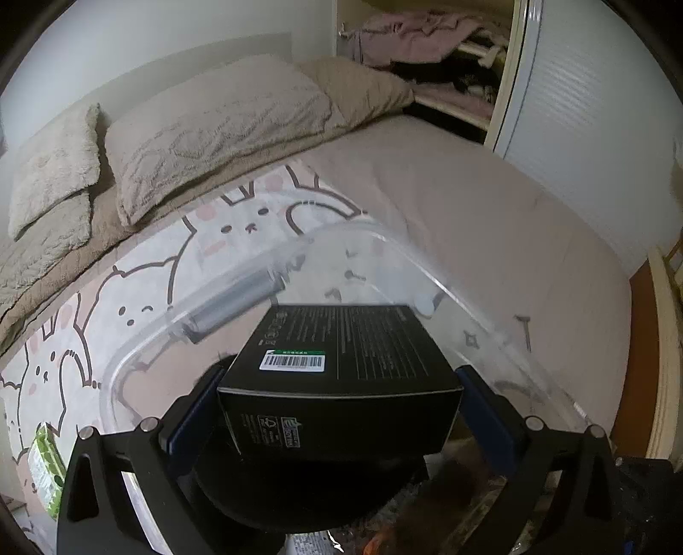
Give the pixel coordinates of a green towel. No green towel in this image
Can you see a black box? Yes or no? Yes
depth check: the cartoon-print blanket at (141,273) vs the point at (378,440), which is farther cartoon-print blanket at (141,273)
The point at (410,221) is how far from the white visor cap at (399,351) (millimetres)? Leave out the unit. Not in frame
